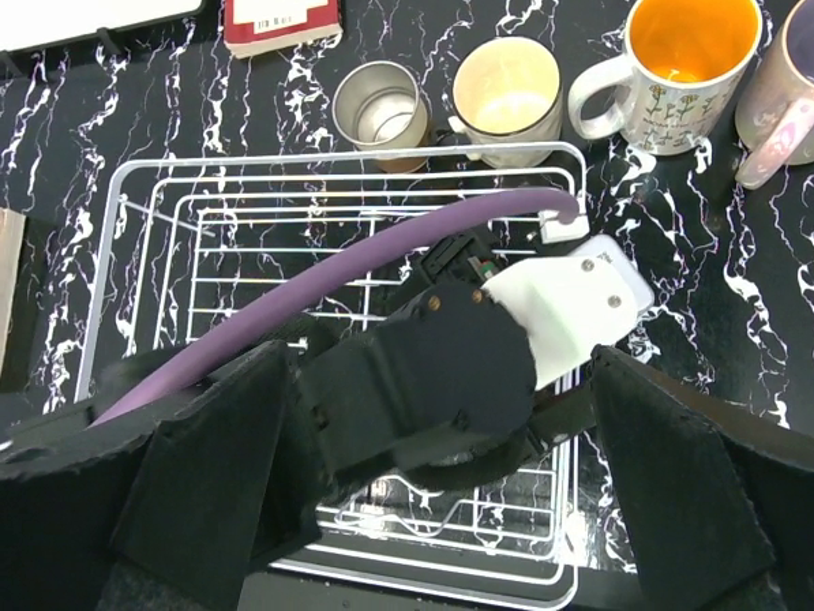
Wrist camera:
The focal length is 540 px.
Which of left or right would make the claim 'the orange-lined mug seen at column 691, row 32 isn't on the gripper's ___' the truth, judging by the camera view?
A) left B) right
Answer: A
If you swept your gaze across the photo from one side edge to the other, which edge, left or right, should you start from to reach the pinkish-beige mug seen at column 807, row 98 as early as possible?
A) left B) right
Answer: B
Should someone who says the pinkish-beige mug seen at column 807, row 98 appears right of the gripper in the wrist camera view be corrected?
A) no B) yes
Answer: A
